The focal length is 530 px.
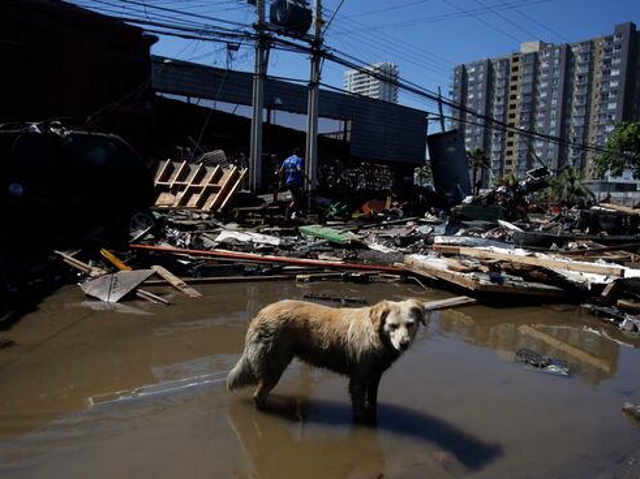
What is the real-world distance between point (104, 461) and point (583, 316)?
719 cm

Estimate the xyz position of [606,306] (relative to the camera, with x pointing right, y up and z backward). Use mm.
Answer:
(4596, -1075, -8458)

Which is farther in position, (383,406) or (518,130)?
(518,130)

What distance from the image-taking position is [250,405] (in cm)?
441

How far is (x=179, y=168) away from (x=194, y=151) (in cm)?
271

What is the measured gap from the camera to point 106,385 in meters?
4.70

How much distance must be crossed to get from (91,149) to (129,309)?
14.2ft

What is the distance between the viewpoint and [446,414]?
4438mm

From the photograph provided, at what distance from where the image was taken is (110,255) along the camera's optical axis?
912cm

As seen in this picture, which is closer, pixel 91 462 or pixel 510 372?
pixel 91 462

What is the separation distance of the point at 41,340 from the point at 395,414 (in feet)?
13.0

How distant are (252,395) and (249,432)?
64cm

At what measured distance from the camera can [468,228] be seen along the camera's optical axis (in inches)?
640

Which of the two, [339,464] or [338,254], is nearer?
[339,464]

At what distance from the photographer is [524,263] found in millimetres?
9600

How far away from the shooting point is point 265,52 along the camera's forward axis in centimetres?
2041

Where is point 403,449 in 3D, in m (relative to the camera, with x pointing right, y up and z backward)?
(0.60, -1.52, -3.84)

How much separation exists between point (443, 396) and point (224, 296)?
15.2ft

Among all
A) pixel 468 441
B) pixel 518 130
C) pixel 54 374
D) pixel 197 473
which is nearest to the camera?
pixel 197 473

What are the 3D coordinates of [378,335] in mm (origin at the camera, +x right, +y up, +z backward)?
(438, -715, -3960)

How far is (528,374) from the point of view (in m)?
5.53

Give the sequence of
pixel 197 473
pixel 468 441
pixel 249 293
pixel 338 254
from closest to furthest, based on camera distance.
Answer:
pixel 197 473 → pixel 468 441 → pixel 249 293 → pixel 338 254

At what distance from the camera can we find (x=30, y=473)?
327cm
